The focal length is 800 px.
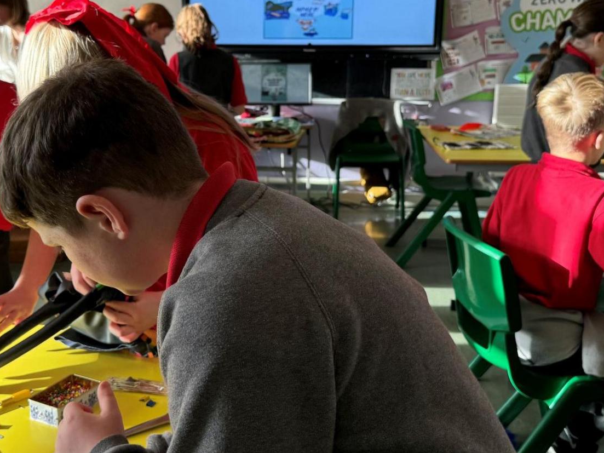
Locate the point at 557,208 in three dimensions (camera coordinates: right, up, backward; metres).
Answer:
(0.66, 0.05, -2.12)

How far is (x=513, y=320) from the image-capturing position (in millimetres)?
1934

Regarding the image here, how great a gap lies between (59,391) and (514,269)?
1314 millimetres

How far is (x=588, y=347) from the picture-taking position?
207 cm

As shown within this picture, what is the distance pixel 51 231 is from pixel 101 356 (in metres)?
0.66

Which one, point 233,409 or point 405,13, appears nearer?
point 233,409

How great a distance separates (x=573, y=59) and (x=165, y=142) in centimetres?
268

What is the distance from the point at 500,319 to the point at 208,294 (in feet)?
4.65

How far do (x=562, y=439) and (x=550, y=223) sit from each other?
0.70 metres

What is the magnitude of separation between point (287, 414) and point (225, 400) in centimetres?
5

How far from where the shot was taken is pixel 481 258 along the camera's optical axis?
1993 mm

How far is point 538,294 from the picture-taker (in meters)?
2.18

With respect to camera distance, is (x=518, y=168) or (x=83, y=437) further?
(x=518, y=168)

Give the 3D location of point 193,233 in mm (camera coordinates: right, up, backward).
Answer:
(-104, -7, -760)

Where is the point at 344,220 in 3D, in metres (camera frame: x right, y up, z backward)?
(0.29, 0.04, -5.55)

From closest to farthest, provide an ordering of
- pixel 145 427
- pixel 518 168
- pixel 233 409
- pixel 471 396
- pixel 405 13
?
pixel 233 409, pixel 471 396, pixel 145 427, pixel 518 168, pixel 405 13

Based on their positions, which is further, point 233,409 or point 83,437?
point 83,437

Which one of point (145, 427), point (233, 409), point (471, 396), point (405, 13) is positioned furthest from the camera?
point (405, 13)

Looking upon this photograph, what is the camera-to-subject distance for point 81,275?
51.0 inches

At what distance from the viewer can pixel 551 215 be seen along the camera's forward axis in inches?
83.8

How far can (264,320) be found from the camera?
0.68 m

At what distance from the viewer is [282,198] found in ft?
2.61

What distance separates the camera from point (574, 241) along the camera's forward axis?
2070mm
